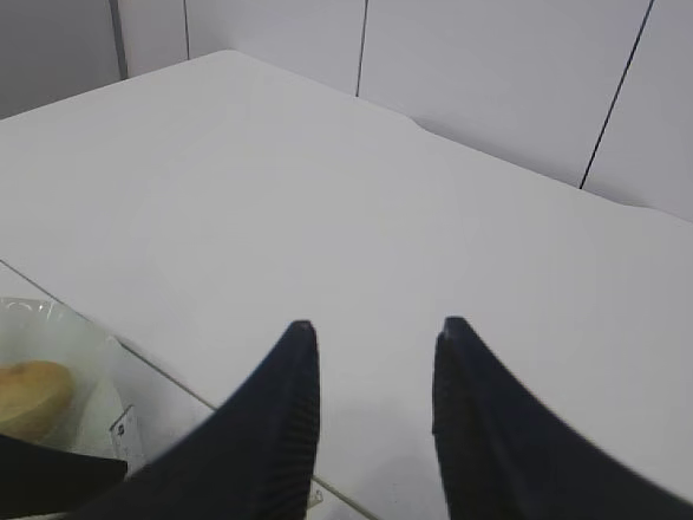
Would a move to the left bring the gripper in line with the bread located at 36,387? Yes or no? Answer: Yes
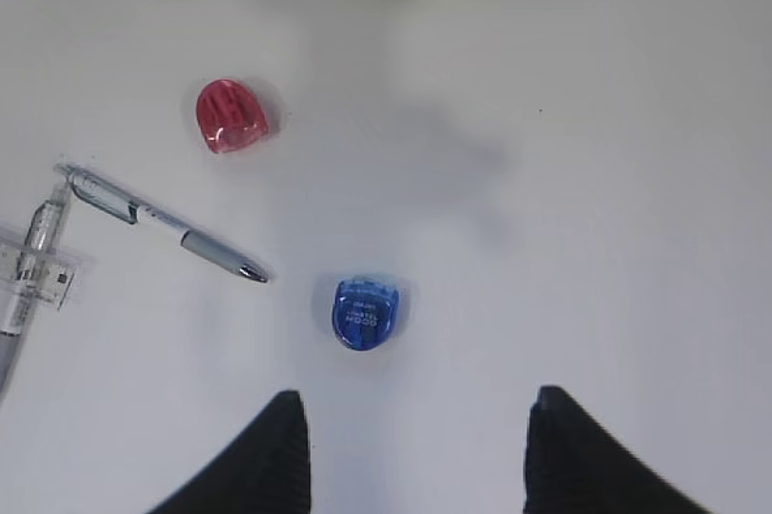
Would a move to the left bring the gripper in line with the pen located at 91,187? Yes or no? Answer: Yes
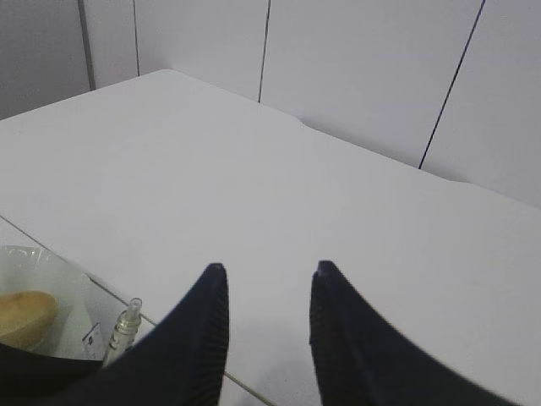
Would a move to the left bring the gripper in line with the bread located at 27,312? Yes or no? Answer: Yes
